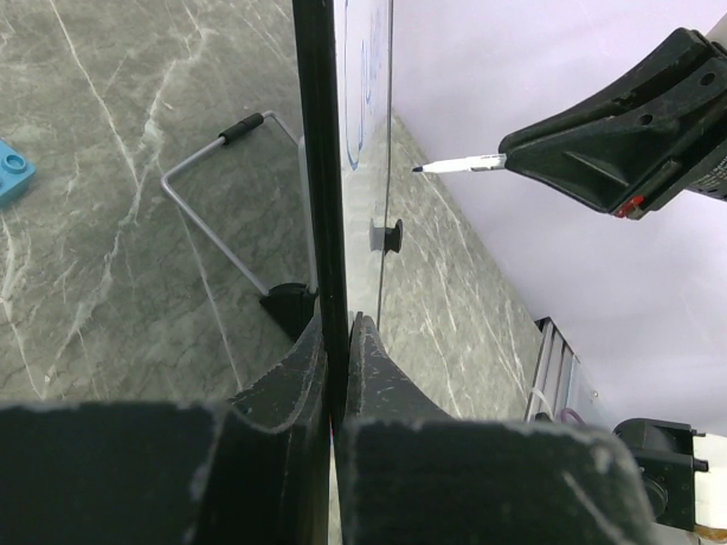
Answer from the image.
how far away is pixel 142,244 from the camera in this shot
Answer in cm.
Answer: 28 centimeters or so.
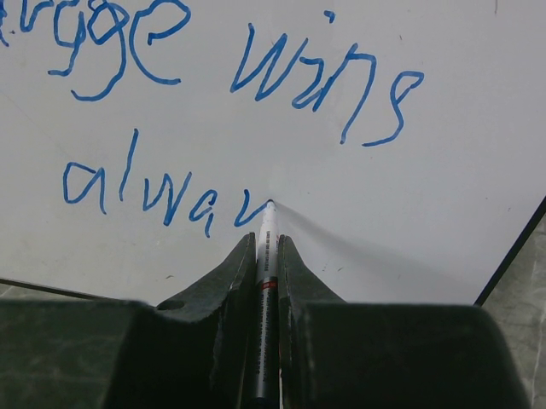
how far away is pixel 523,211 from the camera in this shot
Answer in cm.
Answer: 20 centimeters or so.
